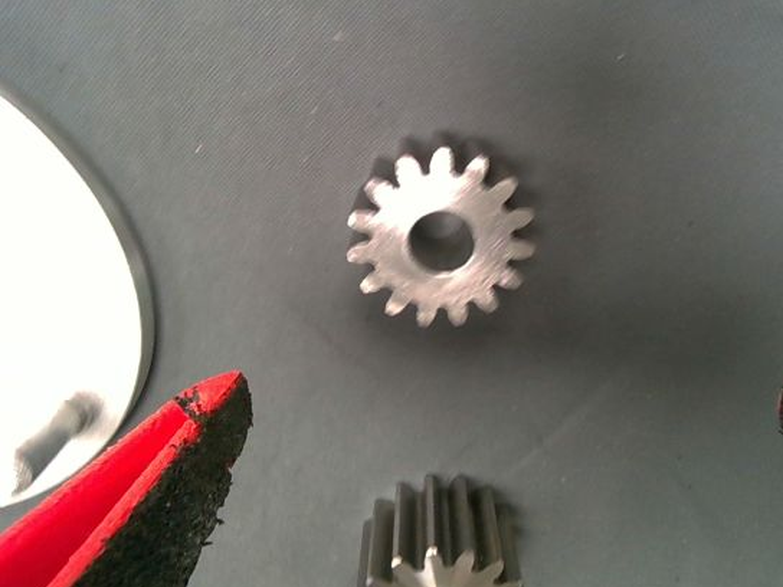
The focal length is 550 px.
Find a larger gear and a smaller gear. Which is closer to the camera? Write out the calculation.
Larger gear: at (442, 192), depth ≈ 12.0 cm
Smaller gear: at (439, 541), depth ≈ 15.7 cm
Compare the depths: 12.0 < 15.7
Closer to the camera: larger gear
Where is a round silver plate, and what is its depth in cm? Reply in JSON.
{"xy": [75, 289], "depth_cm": 13.4}
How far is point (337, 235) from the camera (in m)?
0.14
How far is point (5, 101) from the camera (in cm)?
11.9
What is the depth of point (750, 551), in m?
0.20
